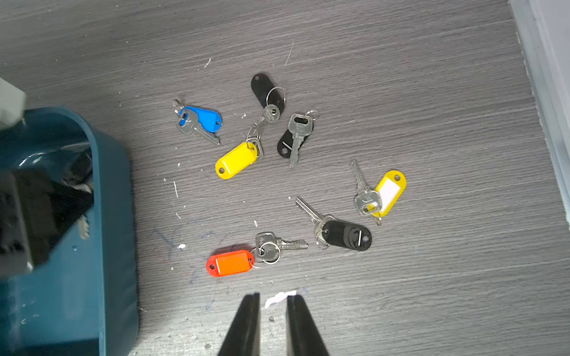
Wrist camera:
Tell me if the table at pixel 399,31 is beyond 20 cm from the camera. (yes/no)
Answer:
yes
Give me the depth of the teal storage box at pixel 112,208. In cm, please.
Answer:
roughly 22.8 cm
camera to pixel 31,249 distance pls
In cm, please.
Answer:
roughly 17.0 cm
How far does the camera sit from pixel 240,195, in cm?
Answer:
roughly 27.1 cm
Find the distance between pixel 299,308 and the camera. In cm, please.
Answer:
roughly 9.3 cm
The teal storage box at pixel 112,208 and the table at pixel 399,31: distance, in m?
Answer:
roughly 0.332 m
